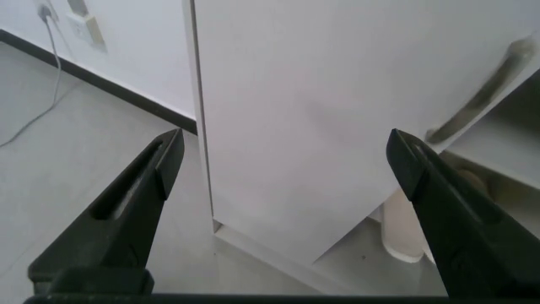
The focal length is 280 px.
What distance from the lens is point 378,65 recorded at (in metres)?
0.24

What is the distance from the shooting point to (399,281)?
714mm

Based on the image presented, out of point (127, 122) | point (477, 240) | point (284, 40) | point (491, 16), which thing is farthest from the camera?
point (127, 122)

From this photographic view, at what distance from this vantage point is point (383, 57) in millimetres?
236

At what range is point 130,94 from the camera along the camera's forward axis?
1011 mm

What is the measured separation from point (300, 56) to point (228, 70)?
0.307ft

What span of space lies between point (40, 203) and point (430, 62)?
1.08 meters

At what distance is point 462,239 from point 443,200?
0.045 feet

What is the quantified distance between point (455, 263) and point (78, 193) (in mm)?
1041

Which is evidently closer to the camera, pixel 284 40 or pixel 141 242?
pixel 141 242

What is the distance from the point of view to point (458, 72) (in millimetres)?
220

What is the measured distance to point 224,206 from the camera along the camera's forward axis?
2.103ft

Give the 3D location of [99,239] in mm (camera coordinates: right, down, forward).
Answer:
(-44, 23, 70)

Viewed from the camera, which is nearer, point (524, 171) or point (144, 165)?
point (144, 165)

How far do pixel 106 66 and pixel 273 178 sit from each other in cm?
85.1

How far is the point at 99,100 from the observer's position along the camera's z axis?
1052 millimetres

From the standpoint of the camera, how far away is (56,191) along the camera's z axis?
87.2 centimetres

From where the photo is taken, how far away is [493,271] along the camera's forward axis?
0.07 meters

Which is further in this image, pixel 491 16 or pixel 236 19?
pixel 236 19

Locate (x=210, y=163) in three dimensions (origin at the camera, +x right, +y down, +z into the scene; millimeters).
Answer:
(-107, 23, 505)

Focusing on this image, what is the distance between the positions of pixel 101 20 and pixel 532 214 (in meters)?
1.12

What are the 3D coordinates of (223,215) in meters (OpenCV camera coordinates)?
(-0.115, 0.164, 0.693)

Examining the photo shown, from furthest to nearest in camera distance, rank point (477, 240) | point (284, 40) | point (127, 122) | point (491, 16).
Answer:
point (127, 122) → point (284, 40) → point (491, 16) → point (477, 240)
